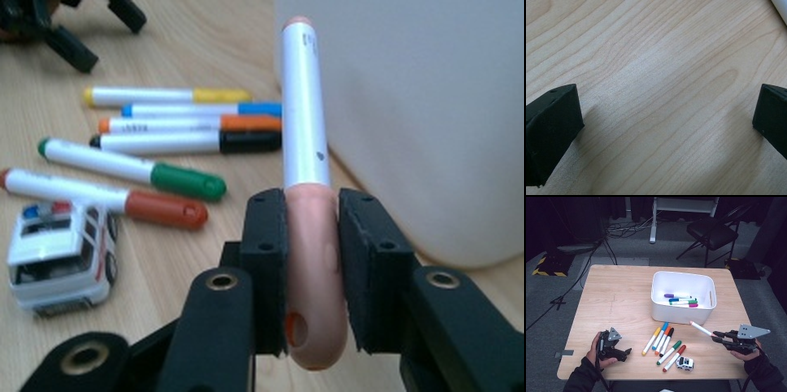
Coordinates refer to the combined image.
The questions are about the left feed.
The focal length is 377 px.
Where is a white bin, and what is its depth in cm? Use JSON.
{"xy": [467, 116], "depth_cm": 15.0}
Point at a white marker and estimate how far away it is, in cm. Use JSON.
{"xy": [305, 116], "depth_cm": 13.2}
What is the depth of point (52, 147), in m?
0.248
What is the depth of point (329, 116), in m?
0.256
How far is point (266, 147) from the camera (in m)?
0.268
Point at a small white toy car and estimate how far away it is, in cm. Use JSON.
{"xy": [61, 249], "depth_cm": 16.3}
